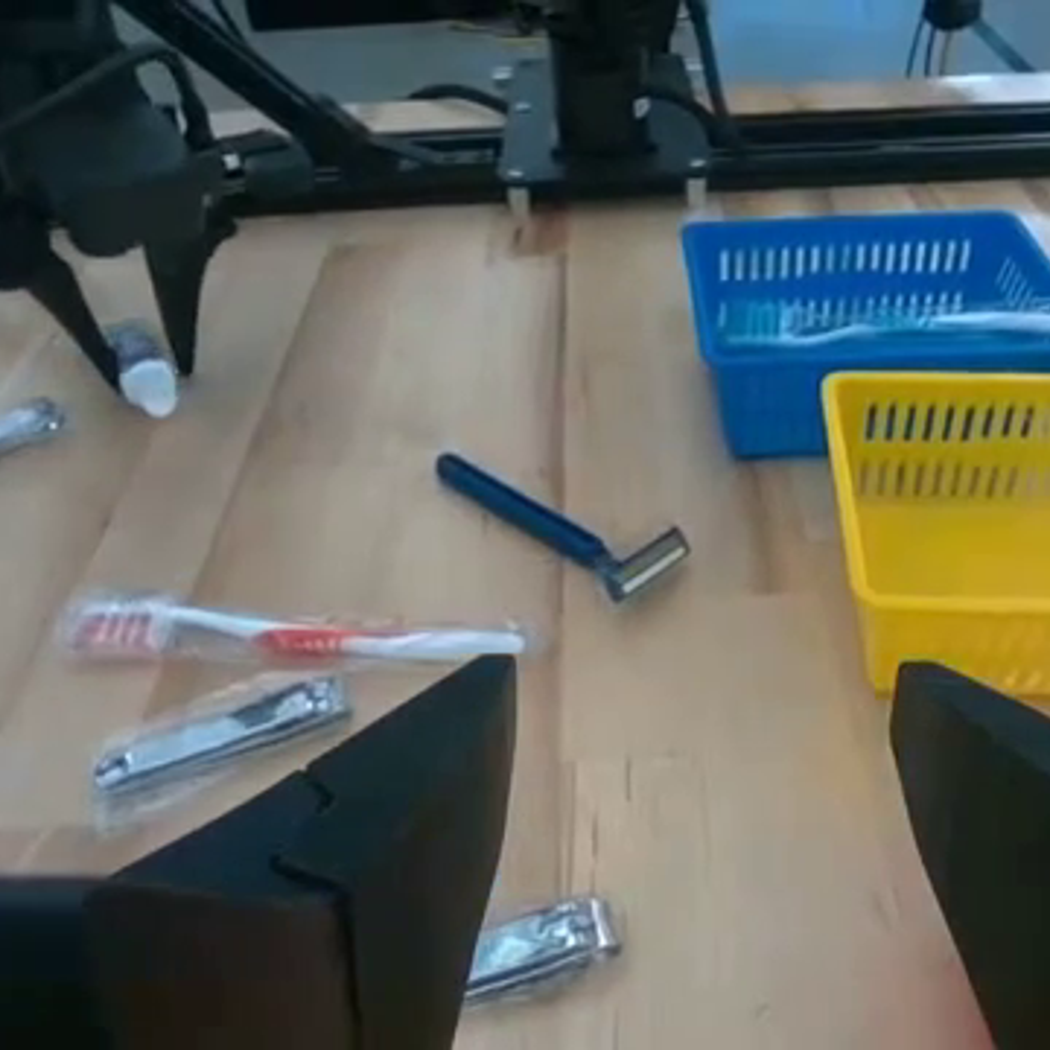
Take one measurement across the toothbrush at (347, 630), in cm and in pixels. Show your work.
Real size ≈ 16.6 cm
Edge pixels: (68, 626), (520, 634)
Size in the image = √((520 − 68)² + (634 − 626)²) = 452 px
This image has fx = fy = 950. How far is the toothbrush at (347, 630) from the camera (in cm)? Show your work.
Distance = focal length × real size ÷ size in the image = 950 × 16.6 ÷ 452 = 34.9 cm
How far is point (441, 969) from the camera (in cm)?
8.0
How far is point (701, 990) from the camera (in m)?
0.244
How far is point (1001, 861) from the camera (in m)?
0.081
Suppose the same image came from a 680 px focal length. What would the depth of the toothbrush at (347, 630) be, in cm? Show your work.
Distance = focal length × real size ÷ size in the image = 680 × 16.6 ÷ 452 = 25.0 cm
